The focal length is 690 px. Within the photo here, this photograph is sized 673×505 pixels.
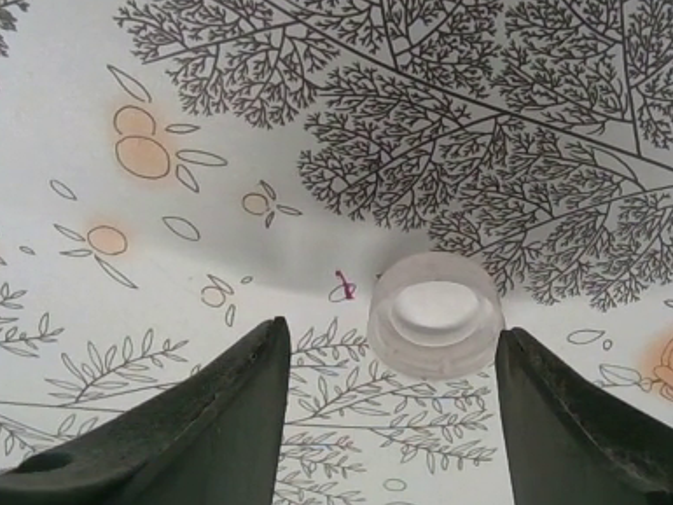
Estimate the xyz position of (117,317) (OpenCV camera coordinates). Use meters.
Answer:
(-0.052, 0.016, 0.171)

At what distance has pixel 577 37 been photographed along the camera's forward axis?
0.122 metres

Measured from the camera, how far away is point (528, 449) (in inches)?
4.29

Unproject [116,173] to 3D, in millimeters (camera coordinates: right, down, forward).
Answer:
(-46, -16, 148)

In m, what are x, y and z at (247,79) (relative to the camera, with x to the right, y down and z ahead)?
(-0.017, -0.033, 0.133)

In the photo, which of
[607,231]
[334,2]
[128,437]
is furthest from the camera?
[607,231]

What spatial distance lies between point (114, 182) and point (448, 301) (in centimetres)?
7.8

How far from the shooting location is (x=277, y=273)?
0.159 metres

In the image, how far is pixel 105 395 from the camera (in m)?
0.188

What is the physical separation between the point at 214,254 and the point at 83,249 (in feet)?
0.097

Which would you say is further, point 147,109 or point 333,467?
point 333,467

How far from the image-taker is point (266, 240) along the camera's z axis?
154 millimetres

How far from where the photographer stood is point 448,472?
0.642 ft

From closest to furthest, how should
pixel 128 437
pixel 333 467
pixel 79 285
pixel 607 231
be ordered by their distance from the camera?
pixel 128 437
pixel 607 231
pixel 79 285
pixel 333 467

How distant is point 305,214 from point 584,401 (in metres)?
0.074

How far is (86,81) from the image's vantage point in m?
0.136

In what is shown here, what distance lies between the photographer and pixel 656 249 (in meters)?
0.146

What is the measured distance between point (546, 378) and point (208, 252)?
0.082 metres

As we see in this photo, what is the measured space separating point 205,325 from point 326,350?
30 mm

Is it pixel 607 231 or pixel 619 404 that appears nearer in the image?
pixel 619 404

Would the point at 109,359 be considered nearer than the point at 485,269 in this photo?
No

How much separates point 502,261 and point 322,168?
4.5 cm

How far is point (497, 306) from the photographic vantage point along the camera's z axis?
158 millimetres
